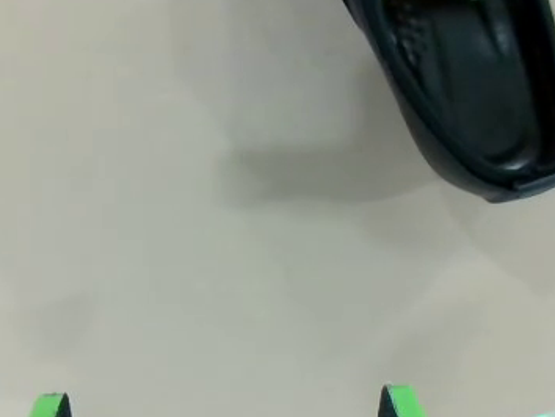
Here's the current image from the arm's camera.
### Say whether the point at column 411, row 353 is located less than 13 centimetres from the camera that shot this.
no

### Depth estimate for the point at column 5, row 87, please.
~29.2 centimetres

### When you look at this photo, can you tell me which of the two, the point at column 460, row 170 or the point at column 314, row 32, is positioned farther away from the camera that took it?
the point at column 314, row 32

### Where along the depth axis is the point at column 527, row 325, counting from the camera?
~31.0 centimetres

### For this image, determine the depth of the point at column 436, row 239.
~29.9 centimetres

